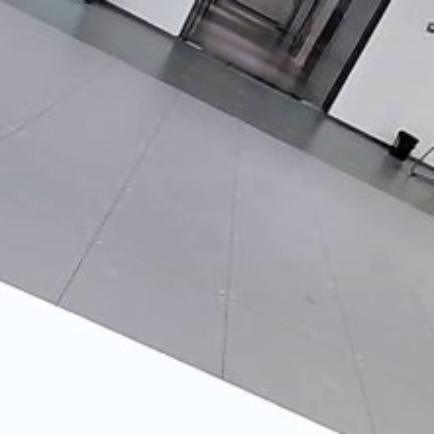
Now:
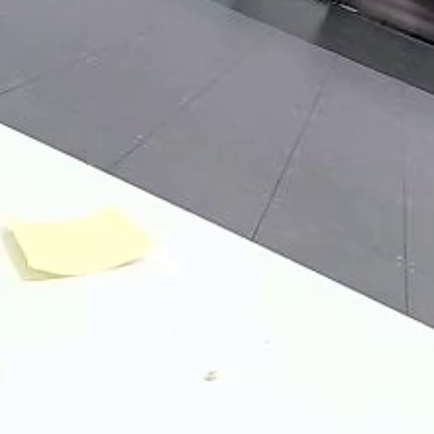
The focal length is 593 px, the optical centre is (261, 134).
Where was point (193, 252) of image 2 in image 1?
out of view
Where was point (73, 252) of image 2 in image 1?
out of view
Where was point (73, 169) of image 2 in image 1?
out of view
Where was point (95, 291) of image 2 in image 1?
out of view
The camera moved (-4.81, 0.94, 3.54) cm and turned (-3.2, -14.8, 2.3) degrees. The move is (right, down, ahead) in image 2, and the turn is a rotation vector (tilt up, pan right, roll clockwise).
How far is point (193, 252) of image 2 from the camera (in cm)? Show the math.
In image 1: out of view, so can't triangulate
Estimated depth: about 41.0 cm
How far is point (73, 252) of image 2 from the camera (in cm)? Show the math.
In image 1: out of view, so can't triangulate
Estimated depth: about 37.0 cm
